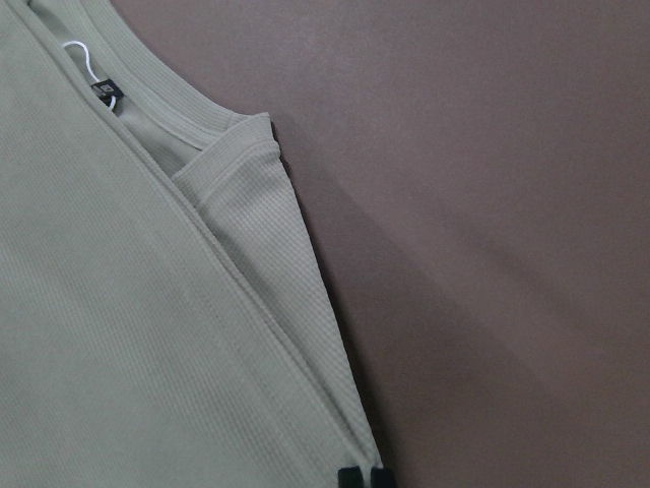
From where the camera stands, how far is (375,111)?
0.223 meters

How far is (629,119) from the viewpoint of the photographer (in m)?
0.196

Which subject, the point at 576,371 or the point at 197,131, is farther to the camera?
the point at 197,131

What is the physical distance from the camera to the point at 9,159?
0.875ft

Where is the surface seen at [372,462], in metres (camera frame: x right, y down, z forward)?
(0.015, 0.074, 0.158)

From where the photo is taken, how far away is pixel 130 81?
10.12 inches

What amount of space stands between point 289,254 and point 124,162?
0.106 meters

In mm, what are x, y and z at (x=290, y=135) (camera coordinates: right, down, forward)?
(-17, -53, 231)

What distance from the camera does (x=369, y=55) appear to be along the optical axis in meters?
0.228

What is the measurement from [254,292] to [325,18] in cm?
14.2

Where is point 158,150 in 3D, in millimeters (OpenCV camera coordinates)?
(-88, -48, 246)

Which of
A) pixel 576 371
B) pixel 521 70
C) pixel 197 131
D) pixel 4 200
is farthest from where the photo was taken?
pixel 4 200

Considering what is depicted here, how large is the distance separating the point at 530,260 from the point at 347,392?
9.4 centimetres

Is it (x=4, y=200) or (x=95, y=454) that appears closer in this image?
(x=95, y=454)

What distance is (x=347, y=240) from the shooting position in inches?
8.51

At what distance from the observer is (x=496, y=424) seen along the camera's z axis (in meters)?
0.190

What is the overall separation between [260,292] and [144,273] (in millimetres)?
60

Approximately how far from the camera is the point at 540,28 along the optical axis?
21.1 centimetres

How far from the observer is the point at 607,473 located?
0.583ft

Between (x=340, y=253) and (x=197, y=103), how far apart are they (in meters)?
0.111

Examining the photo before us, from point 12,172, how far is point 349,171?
0.193 metres

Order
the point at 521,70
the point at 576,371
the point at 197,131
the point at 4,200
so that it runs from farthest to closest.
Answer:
the point at 4,200
the point at 197,131
the point at 521,70
the point at 576,371

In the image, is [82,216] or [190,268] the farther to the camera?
[82,216]
